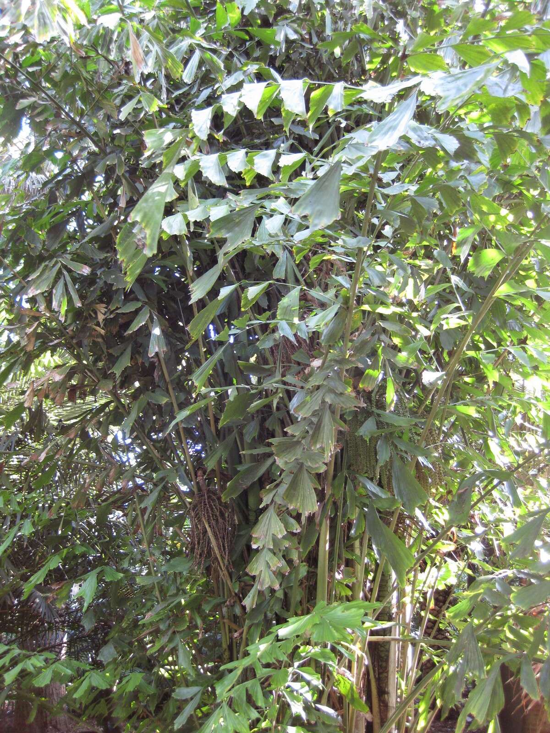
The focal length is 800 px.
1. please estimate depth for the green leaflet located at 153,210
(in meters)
2.06 meters.
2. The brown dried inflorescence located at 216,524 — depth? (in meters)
2.95 meters.
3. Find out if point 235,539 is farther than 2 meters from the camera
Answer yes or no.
Yes.
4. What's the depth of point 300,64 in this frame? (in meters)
3.28 meters.
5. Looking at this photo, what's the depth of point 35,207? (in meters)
3.35 meters.
